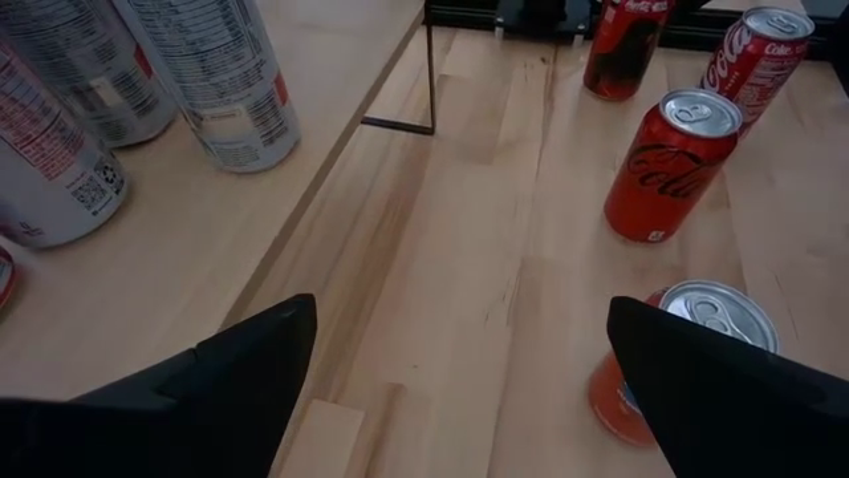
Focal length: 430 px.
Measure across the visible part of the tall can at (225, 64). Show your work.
Real span ~ 5.2 cm
Edge pixels: (176, 95), (268, 39)
Span in the image = sqrt((268 - 176)**2 + (95 - 39)**2) = 108 px
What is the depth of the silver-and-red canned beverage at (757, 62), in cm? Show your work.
Real span ~ 6.6 cm
Edge pixels: (725, 38), (784, 83)
Span in the image = sqrt((784 - 725)**2 + (83 - 38)**2) = 74 px
Distance from the camera = focal length * real span / span in the image = 430 * 6.6 / 74 = 38.4 cm
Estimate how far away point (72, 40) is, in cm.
21.3
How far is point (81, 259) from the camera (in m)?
0.22
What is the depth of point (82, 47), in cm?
21.6
